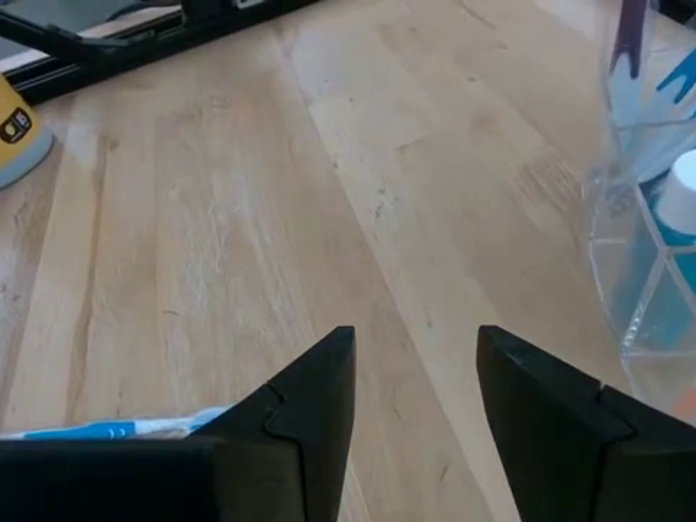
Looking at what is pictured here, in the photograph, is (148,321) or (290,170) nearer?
(148,321)

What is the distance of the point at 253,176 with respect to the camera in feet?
1.21

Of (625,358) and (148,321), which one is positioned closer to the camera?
(625,358)

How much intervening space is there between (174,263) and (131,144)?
0.18 metres

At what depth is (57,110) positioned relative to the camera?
0.53 meters

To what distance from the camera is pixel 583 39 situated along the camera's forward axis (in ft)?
1.24

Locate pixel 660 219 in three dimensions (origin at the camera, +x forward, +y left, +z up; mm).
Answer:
(165, -114, 15)

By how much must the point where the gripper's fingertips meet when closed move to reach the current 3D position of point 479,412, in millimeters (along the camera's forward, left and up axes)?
(104, -45, -51)

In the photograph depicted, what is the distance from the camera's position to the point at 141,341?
291mm

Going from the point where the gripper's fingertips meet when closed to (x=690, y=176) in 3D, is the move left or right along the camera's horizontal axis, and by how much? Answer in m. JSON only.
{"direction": "right", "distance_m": 0.099}

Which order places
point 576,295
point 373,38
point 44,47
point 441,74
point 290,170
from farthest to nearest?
point 44,47
point 373,38
point 441,74
point 290,170
point 576,295

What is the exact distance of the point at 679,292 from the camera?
0.17 metres

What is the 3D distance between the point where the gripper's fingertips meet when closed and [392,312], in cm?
15.1

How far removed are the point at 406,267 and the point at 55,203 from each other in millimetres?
320

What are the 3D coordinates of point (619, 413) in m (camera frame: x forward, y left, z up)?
(0.063, -0.038, -0.021)

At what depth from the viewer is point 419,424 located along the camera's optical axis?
0.711 feet

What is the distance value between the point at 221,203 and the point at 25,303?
15.2 cm

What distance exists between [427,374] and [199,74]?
422 millimetres

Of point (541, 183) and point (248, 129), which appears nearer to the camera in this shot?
point (541, 183)

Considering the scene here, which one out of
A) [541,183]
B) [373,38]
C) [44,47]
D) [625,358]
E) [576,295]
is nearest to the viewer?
[625,358]

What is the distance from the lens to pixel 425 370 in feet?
0.76

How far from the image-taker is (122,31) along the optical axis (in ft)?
1.86

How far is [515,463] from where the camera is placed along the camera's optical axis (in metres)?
0.08

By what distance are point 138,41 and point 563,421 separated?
0.60m

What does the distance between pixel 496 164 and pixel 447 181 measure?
0.04 meters

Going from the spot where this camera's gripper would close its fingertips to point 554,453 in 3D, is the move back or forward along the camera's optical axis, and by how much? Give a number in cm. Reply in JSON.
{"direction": "back", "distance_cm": 4.0}

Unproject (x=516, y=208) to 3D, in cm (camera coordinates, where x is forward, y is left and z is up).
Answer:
(28.3, -10.4, 3.3)
